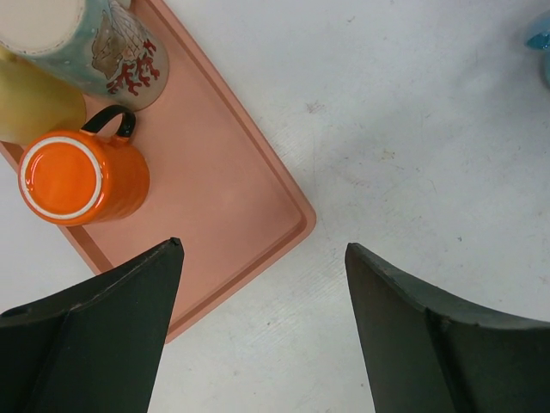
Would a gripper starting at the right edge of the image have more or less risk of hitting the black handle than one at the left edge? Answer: less
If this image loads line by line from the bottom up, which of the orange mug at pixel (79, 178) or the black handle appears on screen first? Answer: the orange mug
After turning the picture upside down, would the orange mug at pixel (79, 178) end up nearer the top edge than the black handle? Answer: yes
